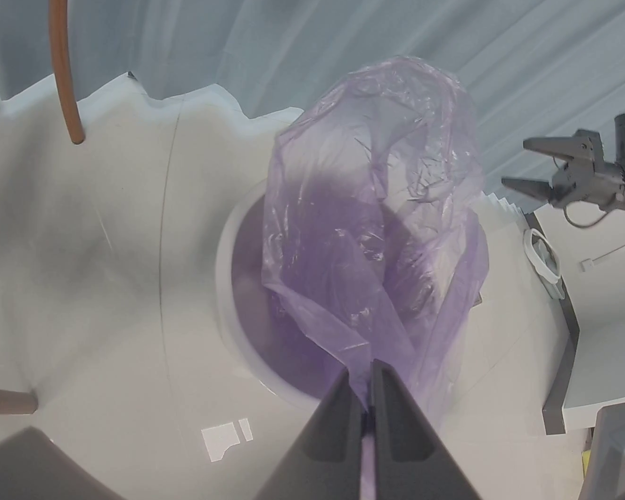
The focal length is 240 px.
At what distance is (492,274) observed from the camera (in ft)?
2.65

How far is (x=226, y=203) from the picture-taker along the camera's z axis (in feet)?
1.46

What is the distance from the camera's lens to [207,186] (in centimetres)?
43.7

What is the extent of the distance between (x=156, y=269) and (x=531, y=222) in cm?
224.3

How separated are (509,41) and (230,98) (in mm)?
674

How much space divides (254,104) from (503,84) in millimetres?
653

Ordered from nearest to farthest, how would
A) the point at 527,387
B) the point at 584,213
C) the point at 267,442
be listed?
the point at 267,442
the point at 527,387
the point at 584,213

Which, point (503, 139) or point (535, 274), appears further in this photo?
point (535, 274)

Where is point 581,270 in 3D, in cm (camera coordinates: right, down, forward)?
(192.5, 17.9, 109.8)

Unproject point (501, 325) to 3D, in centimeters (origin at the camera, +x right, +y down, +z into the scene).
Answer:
(67.7, 29.0, 70.1)

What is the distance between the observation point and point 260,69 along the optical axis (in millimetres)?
397

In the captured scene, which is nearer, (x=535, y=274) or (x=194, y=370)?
(x=194, y=370)

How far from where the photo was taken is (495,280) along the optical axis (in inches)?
31.61

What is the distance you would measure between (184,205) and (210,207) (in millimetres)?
47

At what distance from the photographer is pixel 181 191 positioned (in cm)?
41.0

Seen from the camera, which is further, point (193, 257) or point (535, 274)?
point (535, 274)

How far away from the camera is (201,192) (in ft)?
1.40

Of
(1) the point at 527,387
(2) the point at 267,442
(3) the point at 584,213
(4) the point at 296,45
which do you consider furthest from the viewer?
(3) the point at 584,213

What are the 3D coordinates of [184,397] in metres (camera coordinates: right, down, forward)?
(-0.186, 0.202, 0.300)

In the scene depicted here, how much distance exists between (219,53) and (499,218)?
143.3 cm

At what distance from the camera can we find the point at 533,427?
0.57m

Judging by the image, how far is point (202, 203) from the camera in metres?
0.42

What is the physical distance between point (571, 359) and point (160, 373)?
1859mm
